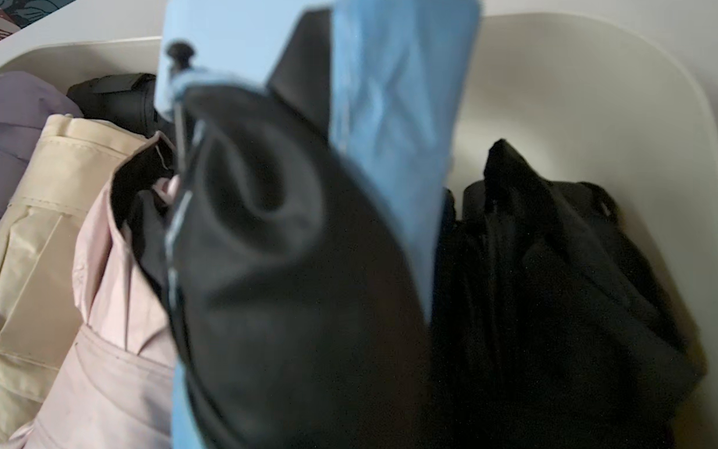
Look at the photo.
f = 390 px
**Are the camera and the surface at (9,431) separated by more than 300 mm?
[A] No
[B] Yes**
[A] No

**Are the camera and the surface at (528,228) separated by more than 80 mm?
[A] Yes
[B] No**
[A] Yes

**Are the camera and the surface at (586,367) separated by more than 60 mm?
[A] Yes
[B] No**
[A] Yes

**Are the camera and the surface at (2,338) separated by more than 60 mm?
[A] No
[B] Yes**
[B] Yes

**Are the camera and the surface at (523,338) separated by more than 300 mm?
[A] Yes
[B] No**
[B] No

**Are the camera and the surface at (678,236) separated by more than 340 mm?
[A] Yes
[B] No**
[B] No

